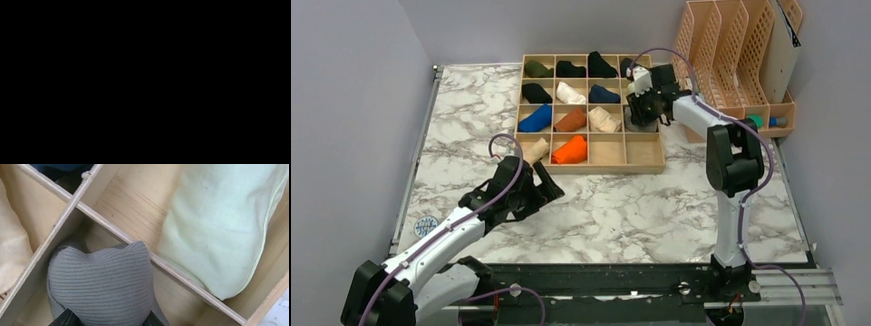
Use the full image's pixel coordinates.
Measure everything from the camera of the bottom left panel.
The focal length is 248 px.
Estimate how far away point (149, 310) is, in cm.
13.1
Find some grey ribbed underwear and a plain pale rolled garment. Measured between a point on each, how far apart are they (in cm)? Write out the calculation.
Grey ribbed underwear: pixel (100, 279), depth ≈ 12.1 cm
Plain pale rolled garment: pixel (226, 210), depth ≈ 12.4 cm
Difference across the image ≈ 7.2 cm
Depth difference = 12.4 − 12.1 = 0.3 cm
Distance = √(difference across the image² + depth difference²) = √(7.2² + 0.3²) = 7.2 cm
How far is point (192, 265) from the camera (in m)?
0.133
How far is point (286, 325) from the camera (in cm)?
18.2
